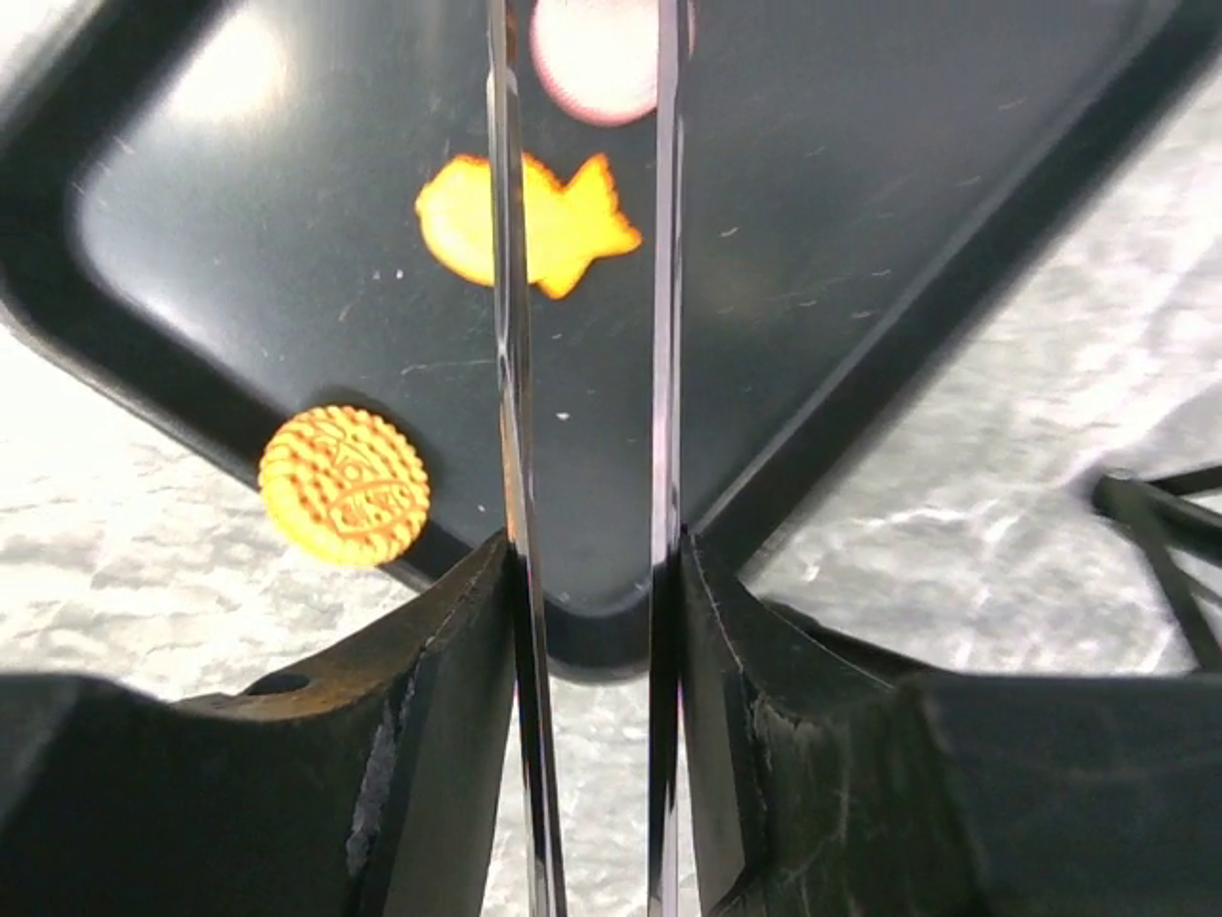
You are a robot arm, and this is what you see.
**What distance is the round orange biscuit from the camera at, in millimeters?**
207

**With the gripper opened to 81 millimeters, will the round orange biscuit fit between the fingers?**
yep

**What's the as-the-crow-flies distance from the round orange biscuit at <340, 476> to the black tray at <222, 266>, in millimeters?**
67

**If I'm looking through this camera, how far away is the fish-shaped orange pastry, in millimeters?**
217

